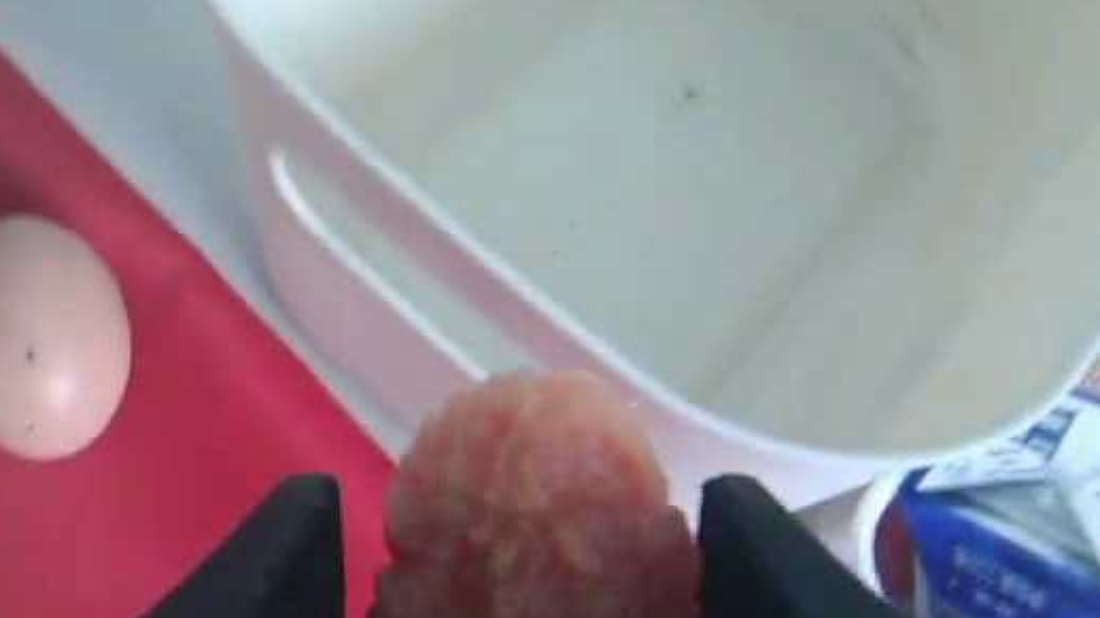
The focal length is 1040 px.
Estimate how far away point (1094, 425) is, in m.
0.206
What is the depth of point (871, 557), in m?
0.206
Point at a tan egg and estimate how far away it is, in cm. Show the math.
Position in the image: (39, 355)
Opposite edges: (23, 455), (59, 226)
Apparent span = sqrt((59 - 23)^2 + (455 - 226)^2) = 232 px
True span ≈ 5.5 cm
Distance from the camera = focal length * true span / apparent span = 1040 * 5.5 / 232 = 24.7 cm
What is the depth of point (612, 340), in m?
0.305
